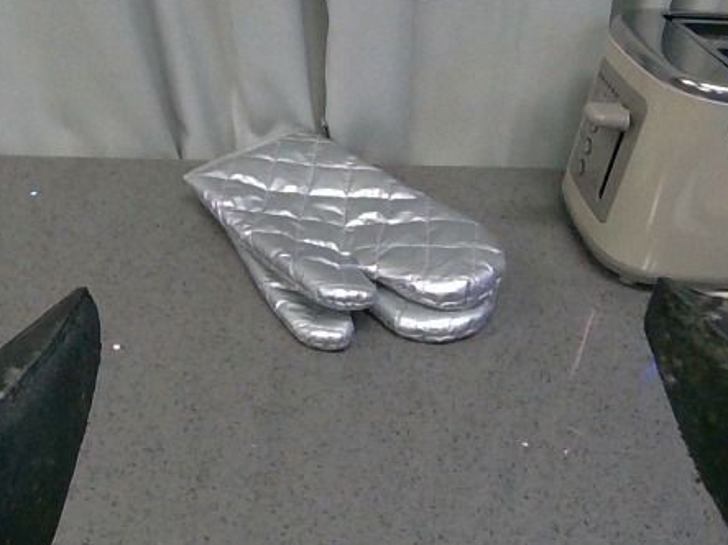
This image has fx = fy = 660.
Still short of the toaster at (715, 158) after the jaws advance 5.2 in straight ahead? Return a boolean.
True
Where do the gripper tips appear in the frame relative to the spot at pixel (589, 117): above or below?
Below
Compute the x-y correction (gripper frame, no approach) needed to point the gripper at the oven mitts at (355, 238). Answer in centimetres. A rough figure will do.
3 right, 24 down
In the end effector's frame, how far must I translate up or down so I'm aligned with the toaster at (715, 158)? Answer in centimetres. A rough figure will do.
14 down
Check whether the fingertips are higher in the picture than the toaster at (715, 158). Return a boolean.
False
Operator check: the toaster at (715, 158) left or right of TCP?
right
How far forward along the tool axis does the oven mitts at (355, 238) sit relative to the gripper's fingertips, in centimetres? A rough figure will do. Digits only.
36
